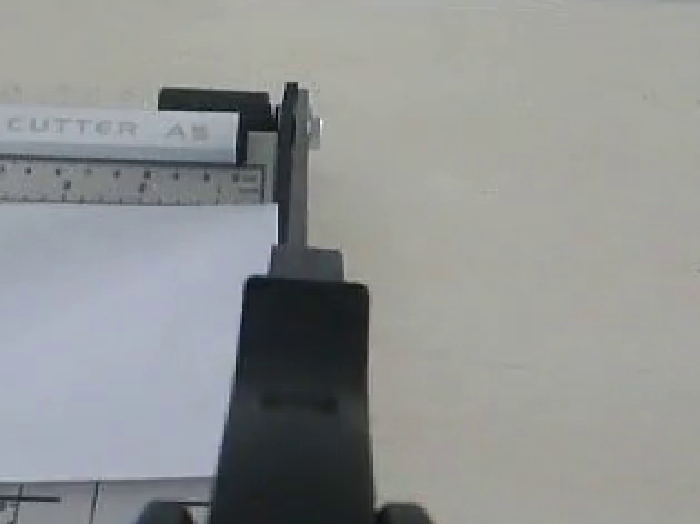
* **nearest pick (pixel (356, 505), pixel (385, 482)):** pixel (356, 505)
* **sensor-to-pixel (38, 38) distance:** 0.466 meters
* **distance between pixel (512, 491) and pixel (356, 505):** 0.239 meters
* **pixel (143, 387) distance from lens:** 0.308 meters
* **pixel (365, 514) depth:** 0.106 meters
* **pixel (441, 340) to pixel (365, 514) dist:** 0.268 meters
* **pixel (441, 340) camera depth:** 0.373 meters
